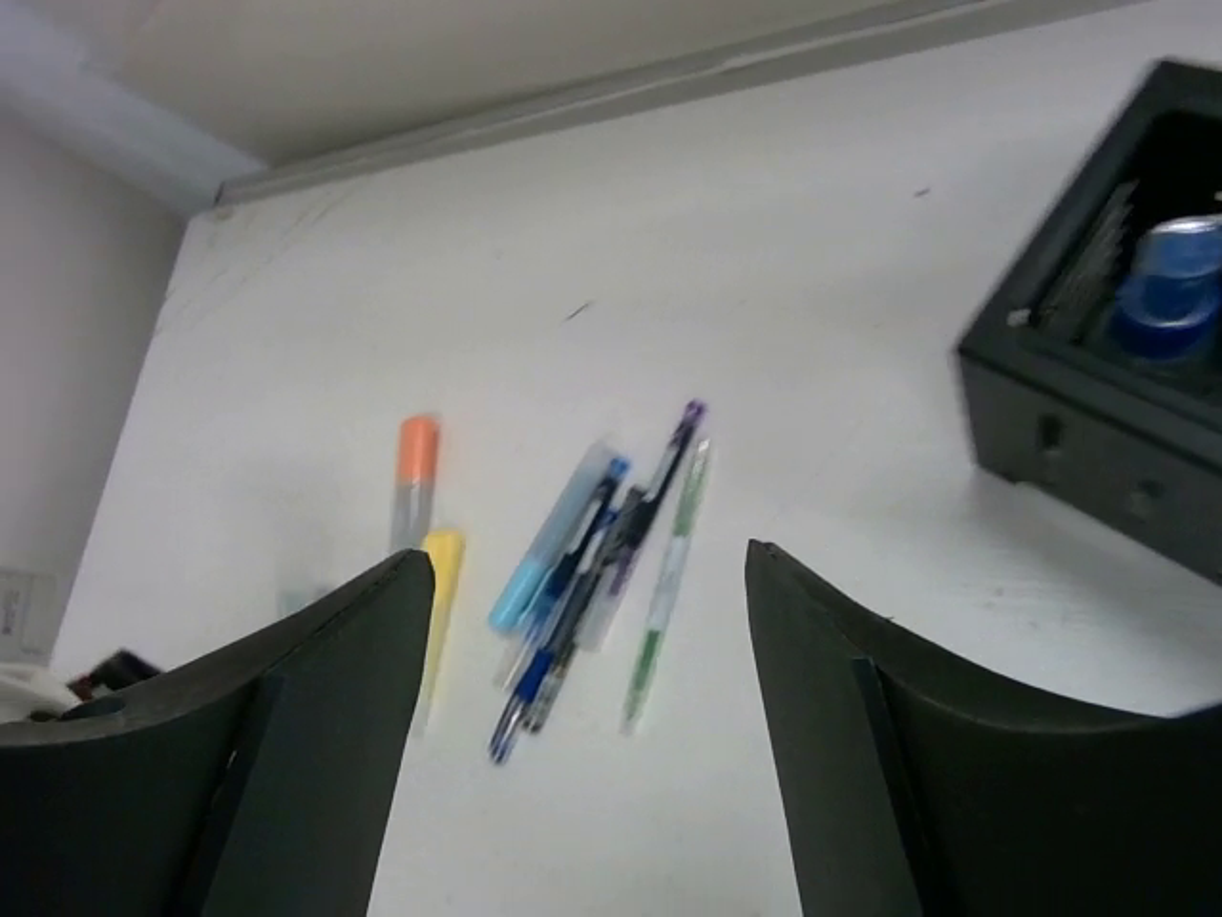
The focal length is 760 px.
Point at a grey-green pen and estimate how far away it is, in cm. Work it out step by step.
Pixel: (663, 600)
Opposite edges: (627, 733), (707, 440)
Apparent span = √((707 − 627)² + (733 − 440)²) = 304 px
Actual span ≈ 15.4 cm
Distance = focal length × actual span ÷ apparent span = 760 × 15.4 ÷ 304 = 38.5 cm
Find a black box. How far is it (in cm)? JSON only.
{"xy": [1114, 434], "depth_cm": 20.2}
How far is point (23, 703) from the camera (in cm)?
28.8
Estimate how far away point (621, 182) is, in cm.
47.9
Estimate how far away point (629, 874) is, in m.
0.357
